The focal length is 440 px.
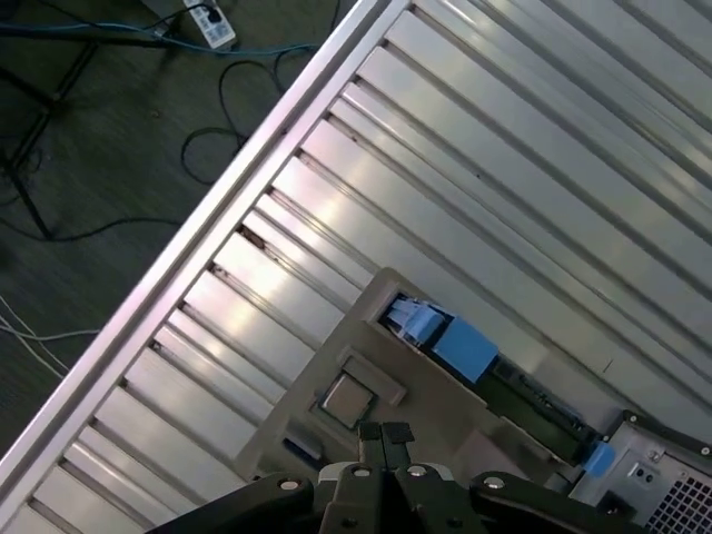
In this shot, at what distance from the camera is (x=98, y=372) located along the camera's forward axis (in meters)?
0.366

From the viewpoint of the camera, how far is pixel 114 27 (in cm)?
110.3

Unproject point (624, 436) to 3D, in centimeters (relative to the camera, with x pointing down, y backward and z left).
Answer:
(13.7, -36.3, -22.6)

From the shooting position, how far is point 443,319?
0.704 ft

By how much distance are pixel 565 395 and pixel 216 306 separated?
304 mm

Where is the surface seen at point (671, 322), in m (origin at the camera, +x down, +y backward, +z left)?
(0.043, -0.380, -0.277)

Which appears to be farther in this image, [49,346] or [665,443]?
[49,346]

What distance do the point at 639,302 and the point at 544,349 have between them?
0.309 feet

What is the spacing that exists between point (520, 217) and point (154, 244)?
107.0 centimetres

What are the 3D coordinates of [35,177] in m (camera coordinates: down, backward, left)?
(-0.257, -1.186, 0.865)

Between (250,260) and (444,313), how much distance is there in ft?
0.654

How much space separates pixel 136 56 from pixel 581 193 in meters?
1.263

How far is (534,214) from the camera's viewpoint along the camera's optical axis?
1.241ft

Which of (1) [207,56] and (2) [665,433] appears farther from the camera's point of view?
(1) [207,56]

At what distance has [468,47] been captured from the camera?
0.381 m

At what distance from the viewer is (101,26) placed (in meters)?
1.094

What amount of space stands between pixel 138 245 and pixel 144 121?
0.340 m

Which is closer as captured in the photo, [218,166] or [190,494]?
[190,494]

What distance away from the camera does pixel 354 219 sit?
37.2 centimetres

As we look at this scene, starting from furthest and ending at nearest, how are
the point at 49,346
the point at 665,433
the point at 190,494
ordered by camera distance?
the point at 49,346, the point at 190,494, the point at 665,433

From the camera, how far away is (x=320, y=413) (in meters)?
0.349

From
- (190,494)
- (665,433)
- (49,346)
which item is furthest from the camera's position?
(49,346)

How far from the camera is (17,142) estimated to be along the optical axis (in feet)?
3.802
